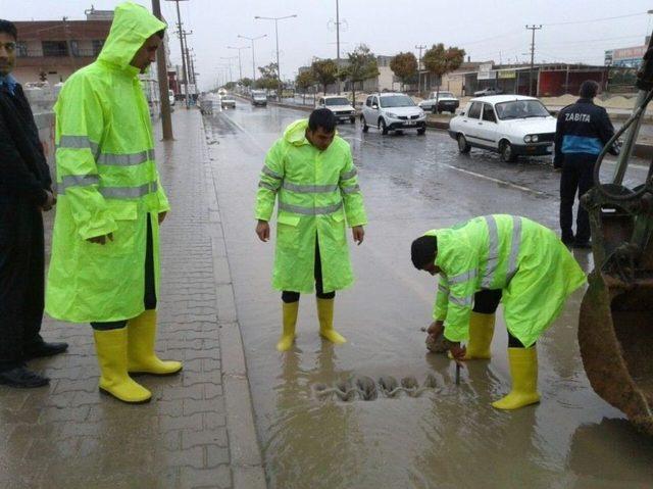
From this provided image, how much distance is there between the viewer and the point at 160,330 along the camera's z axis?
4.52 metres

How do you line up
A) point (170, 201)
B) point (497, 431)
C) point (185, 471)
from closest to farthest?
1. point (185, 471)
2. point (497, 431)
3. point (170, 201)

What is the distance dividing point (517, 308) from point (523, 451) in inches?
28.9

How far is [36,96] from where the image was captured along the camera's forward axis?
416 inches

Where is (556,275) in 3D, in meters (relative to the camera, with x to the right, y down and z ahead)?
(1.27, 0.17, 3.42)

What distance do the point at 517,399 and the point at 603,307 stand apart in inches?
32.2

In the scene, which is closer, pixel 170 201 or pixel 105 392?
pixel 105 392

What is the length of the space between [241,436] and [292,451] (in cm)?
30

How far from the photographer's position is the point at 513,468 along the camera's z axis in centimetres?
306

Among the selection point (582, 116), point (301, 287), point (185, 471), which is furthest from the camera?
point (582, 116)

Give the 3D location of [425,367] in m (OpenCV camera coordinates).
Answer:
(0.67, 0.83, 4.19)

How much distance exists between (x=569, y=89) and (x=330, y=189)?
208 ft

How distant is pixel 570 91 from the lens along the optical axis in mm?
60562

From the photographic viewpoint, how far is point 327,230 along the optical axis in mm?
4203

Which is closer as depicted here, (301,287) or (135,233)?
(135,233)

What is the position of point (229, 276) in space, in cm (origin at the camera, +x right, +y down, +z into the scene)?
(-93, 30, 595)

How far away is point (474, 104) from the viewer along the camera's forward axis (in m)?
17.0

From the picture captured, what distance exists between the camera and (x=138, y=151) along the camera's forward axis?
3.28 meters

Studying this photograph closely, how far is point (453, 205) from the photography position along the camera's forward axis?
995 cm

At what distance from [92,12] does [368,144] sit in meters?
66.7

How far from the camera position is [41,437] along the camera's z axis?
305 centimetres

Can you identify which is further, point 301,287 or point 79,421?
point 301,287

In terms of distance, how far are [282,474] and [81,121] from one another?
1.97m
